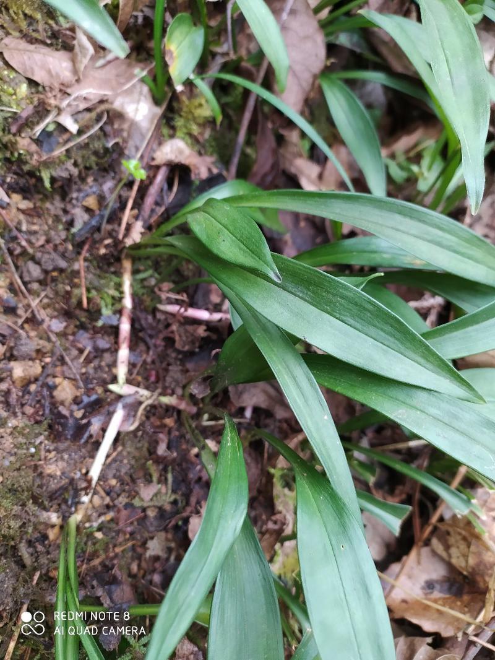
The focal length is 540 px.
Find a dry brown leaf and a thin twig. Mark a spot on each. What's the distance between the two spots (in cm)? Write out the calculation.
Dry brown leaf: pixel (433, 590), depth ≈ 36.4 cm
Thin twig: pixel (146, 156), depth ≈ 35.2 cm
Offset across the image ≈ 34.8 cm
Depth offset = 36.4 - 35.2 = 1.2 cm
Straight-line distance = √(offset across the image² + depth offset²) = √(34.8² + 1.2²) = 34.8 cm
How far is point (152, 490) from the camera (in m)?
0.321
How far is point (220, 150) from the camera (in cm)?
38.8
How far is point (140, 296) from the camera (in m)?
0.352
